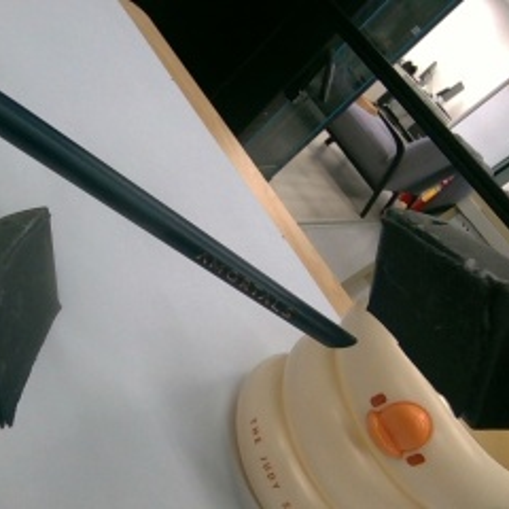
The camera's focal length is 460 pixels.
**Question:** What's the grasp width for the small orange knob at [401, 420]?
**Answer:** approx. 2.0 centimeters

**Question:** Tell me how far into the scene the small orange knob at [401, 420] sits, measured from the camera.
**Answer:** approx. 16.2 centimeters

